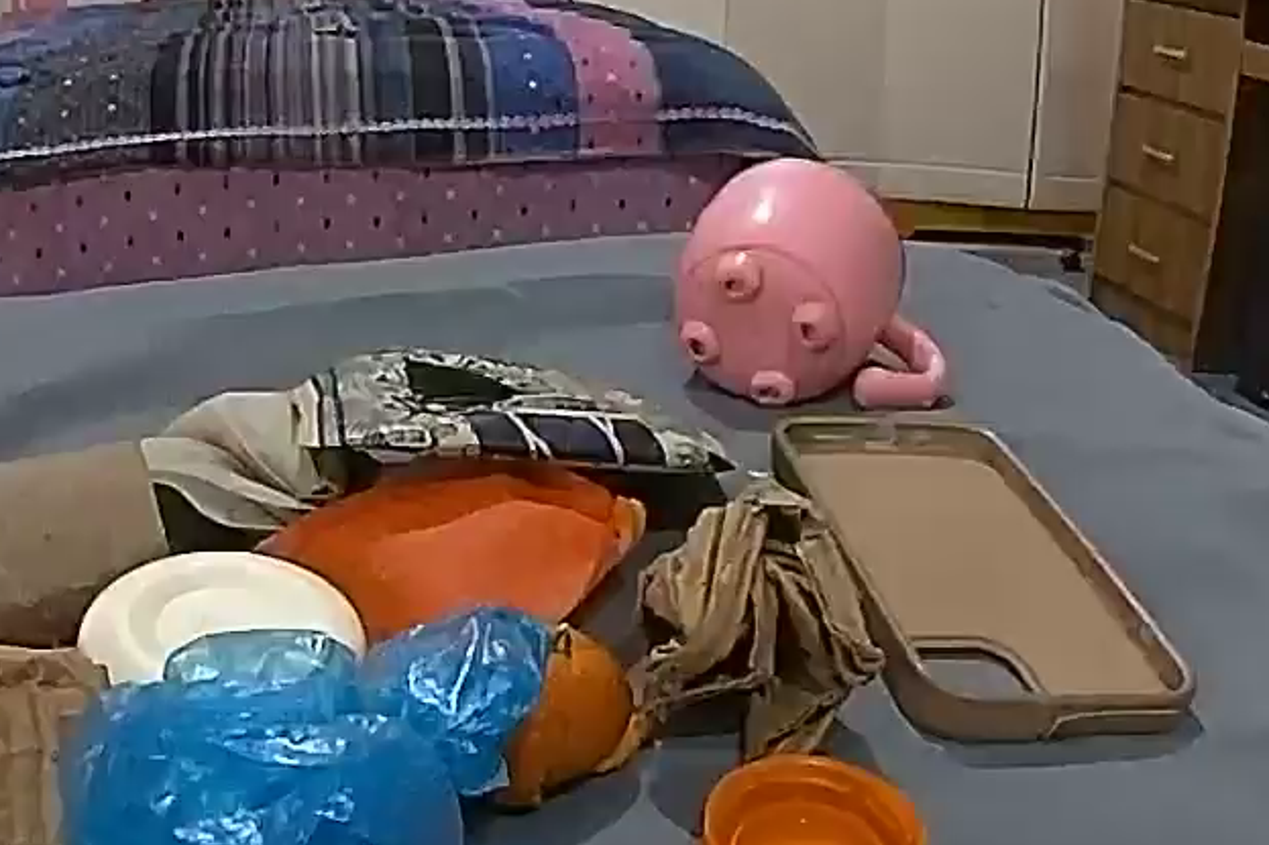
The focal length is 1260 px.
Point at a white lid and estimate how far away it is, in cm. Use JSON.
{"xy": [151, 613], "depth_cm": 25.6}
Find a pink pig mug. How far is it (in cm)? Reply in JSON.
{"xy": [797, 255], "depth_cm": 39.5}
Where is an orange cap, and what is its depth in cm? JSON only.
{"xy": [807, 843], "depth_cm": 22.1}
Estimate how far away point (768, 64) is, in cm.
254.2
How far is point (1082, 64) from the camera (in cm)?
257.3
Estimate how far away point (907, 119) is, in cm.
262.9
